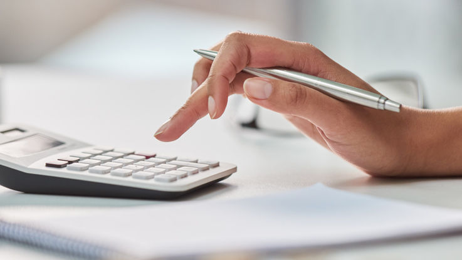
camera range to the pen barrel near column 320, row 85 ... 49.9 cm
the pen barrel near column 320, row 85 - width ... 0.7 cm
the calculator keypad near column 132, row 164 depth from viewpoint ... 48.5 cm
